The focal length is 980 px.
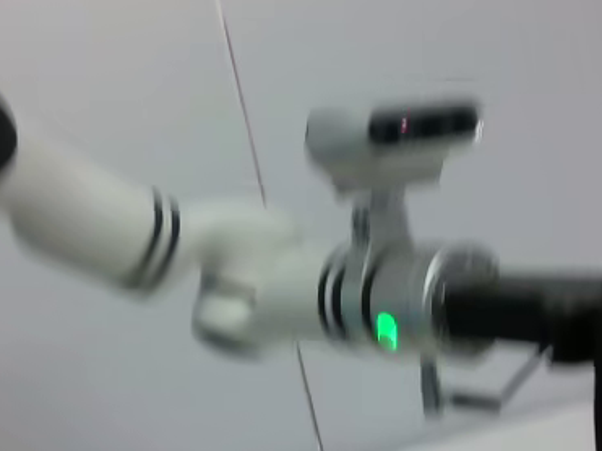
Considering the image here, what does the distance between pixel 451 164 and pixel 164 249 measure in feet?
1.378

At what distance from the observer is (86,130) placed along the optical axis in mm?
874

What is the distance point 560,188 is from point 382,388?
260mm

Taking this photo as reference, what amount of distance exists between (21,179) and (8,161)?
1.6 cm

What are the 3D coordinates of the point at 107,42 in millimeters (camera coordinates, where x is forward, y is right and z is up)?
(874, -170, 160)

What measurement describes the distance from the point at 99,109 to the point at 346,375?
1.091 feet

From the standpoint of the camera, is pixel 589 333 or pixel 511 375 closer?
pixel 589 333

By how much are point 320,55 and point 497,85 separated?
0.567 feet

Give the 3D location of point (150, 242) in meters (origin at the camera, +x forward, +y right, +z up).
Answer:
(0.581, -0.089, -0.010)

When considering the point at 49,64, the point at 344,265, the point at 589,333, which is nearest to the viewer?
the point at 589,333

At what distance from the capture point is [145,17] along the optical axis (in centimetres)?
87.8

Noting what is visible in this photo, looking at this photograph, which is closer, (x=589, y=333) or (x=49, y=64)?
(x=589, y=333)

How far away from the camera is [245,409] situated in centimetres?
90.9

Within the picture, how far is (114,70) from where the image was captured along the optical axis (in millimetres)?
876

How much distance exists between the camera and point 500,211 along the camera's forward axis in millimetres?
946

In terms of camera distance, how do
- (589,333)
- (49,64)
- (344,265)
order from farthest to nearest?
(49,64) → (344,265) → (589,333)

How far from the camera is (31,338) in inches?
34.55

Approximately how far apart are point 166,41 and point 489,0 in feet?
0.997

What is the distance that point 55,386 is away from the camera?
2.893ft

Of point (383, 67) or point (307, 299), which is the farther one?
point (383, 67)

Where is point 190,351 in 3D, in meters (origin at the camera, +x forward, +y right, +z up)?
(0.900, -0.102, -0.116)

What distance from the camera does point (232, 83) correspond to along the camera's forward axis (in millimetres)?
894

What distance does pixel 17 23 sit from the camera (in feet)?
2.824
